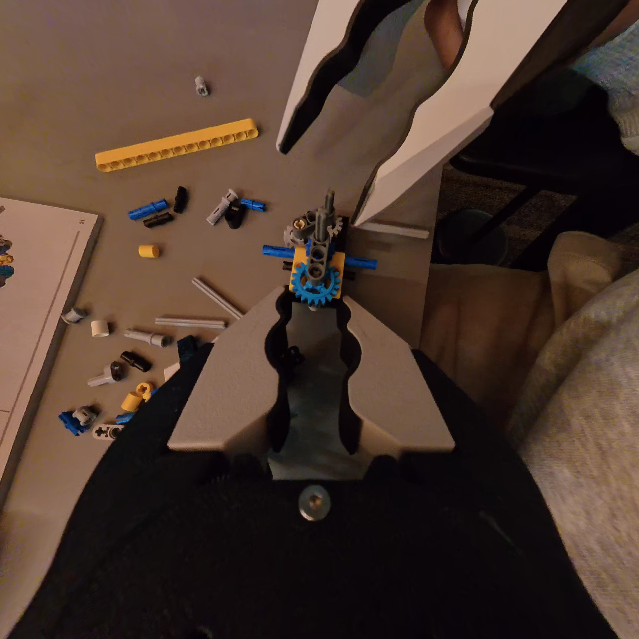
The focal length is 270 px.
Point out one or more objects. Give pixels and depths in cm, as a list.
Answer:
- desk (69, 86): 18.4 cm
- long yellow beam (176, 145): 16.8 cm
- gear model (316, 263): 11.2 cm

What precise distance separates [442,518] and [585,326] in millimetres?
157

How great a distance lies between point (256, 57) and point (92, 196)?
0.483 ft

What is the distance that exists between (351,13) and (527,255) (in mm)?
339

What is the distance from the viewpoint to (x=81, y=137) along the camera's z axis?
177 millimetres

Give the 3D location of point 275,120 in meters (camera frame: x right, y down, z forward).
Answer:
(-0.030, -0.133, 0.180)

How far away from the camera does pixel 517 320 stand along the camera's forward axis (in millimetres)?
206

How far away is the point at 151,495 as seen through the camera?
2.15 inches

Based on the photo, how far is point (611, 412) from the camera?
0.091 metres

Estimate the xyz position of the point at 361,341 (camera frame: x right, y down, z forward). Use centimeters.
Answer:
(1.5, 0.8, 9.7)

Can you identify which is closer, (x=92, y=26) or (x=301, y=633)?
(x=301, y=633)

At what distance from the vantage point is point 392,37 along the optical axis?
131 mm

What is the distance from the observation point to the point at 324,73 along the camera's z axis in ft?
0.389

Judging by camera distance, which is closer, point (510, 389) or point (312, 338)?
point (312, 338)

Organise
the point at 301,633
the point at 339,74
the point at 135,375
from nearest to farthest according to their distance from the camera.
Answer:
the point at 301,633 < the point at 339,74 < the point at 135,375

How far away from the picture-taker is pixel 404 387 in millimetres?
79

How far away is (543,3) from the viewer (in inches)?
3.32

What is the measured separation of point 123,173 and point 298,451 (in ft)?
0.664
